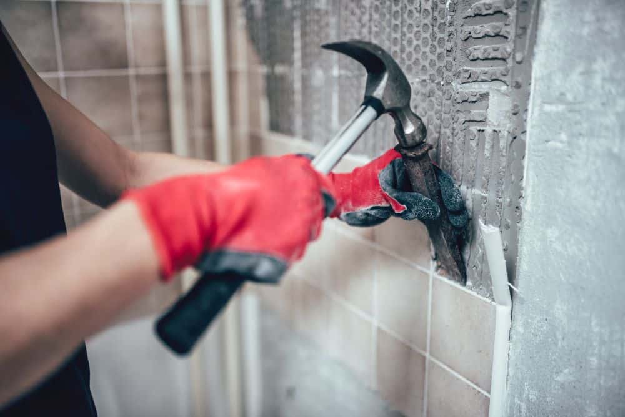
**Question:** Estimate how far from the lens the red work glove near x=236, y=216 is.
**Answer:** 57 cm

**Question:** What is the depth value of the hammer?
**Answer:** 71 cm

